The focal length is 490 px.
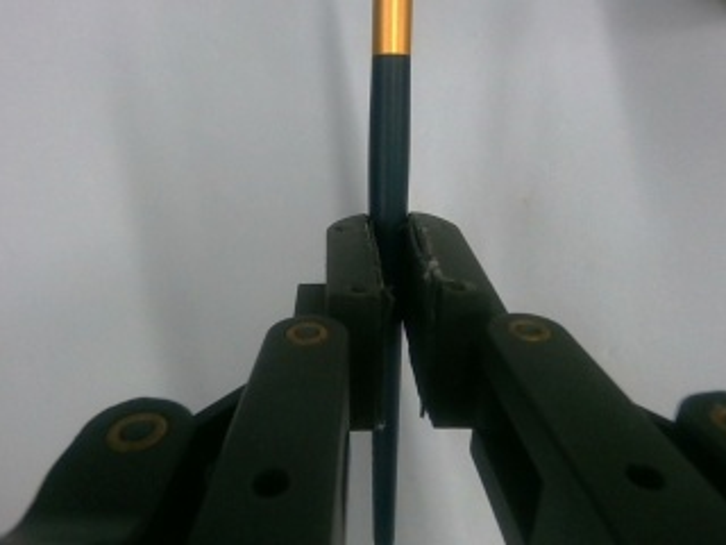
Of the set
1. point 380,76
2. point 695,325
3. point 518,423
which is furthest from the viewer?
point 695,325

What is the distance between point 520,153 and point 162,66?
0.386 feet

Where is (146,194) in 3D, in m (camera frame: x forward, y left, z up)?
(0.158, 0.070, 0.025)

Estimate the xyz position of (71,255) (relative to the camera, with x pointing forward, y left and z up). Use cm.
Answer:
(15.9, 9.6, 0.6)

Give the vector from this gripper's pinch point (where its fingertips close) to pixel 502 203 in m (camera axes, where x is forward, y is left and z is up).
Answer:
(0.038, -0.036, 0.028)

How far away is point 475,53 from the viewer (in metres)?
0.152

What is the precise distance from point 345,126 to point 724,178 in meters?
0.114

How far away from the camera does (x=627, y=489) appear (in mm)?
46

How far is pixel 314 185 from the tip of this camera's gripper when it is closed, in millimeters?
58

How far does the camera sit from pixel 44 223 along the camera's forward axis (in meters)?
0.160

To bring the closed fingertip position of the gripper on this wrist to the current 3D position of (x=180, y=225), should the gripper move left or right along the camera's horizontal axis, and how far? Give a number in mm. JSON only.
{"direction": "left", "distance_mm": 65}

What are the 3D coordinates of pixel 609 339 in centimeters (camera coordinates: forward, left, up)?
(14.8, -7.3, -2.0)

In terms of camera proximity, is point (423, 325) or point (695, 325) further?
point (695, 325)

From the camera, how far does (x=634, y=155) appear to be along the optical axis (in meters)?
0.149

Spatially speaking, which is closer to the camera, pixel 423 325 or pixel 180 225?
pixel 423 325

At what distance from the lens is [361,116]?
0.154 metres

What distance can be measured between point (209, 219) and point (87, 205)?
0.042m

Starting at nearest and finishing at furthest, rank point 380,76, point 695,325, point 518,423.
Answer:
1. point 518,423
2. point 380,76
3. point 695,325

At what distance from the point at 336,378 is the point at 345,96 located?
0.381ft

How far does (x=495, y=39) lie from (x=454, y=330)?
11.6 cm

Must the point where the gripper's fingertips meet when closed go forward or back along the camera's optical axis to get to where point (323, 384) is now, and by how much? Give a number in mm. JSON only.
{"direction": "back", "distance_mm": 53}

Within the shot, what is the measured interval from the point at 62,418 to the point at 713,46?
0.233 m

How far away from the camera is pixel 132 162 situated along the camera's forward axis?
159mm

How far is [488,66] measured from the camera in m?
0.152

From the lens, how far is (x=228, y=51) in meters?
0.157

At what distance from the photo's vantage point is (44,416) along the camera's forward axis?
0.520 feet

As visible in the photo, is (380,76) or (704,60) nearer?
(380,76)
